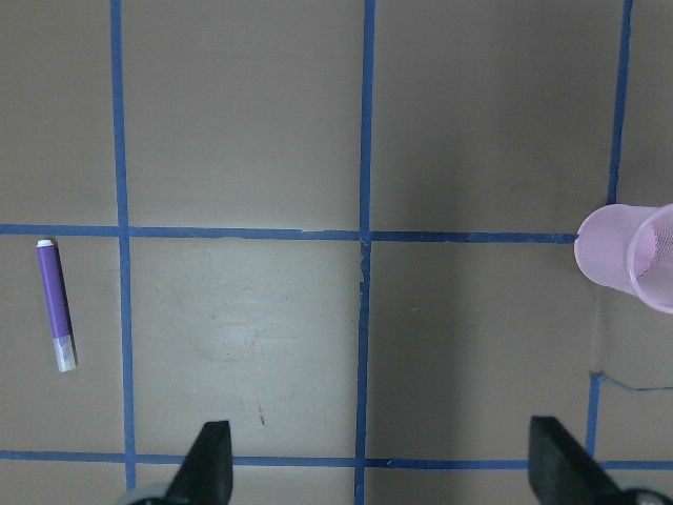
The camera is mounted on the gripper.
The camera sees point 100,288 at a depth of 0.492 metres.
The camera sees point 598,170 at a depth of 0.477 metres.
The camera sees point 501,455 at a depth of 0.512 metres.
The camera sees point 632,440 at a depth of 0.509 metres.
The camera sees point 237,125 at a depth of 0.473 metres.
The camera sees point 16,460 at a depth of 0.514 metres.
